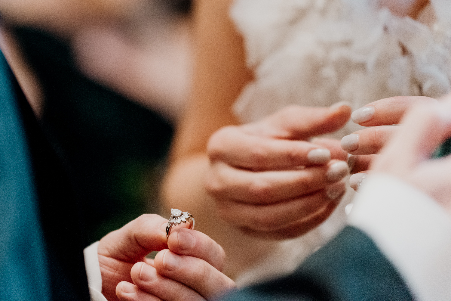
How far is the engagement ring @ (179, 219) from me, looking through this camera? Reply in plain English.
234 mm.
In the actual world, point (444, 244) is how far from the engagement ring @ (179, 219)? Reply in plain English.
Close to 154 mm.
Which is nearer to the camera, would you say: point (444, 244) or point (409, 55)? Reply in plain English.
Closer: point (444, 244)
